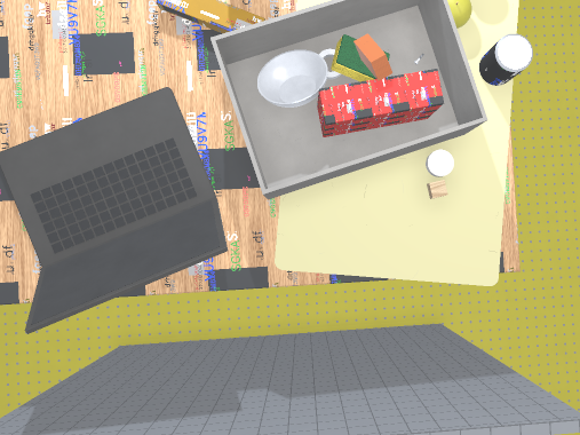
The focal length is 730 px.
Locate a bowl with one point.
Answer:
[293, 78]

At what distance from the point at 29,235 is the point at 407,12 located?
78.0 centimetres

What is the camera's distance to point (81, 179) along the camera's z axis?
4.332 ft

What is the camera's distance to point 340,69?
127.6 cm

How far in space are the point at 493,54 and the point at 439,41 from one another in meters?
0.10

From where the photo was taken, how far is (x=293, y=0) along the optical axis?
1335 millimetres

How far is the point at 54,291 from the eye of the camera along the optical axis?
1.22m

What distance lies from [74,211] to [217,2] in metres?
0.44

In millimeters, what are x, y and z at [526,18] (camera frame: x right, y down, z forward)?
(744, -625, 2235)

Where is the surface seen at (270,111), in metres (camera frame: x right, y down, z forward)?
(-0.034, -0.191, 1.327)

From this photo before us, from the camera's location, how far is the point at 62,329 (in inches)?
88.09

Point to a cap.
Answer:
(439, 163)

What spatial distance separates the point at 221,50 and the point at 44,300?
1.613 ft

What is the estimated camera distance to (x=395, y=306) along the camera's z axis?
2.22m

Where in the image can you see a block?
(373,56)

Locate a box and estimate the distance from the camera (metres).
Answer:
(204, 8), 1.298 metres

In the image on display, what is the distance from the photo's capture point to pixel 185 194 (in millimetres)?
1318

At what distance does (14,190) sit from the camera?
4.341 ft
